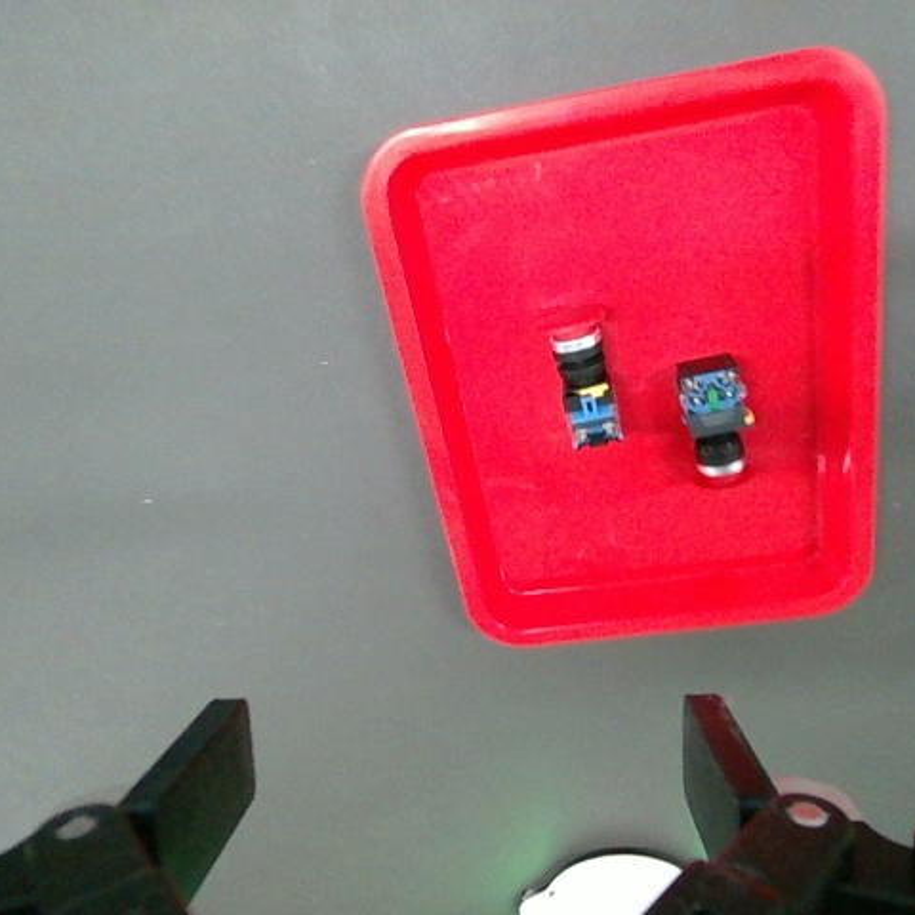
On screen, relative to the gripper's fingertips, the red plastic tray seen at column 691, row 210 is higher.
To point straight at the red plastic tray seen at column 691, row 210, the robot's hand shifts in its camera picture up.
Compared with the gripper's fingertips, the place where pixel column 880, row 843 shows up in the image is lower.
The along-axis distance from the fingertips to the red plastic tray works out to 0.258 m.
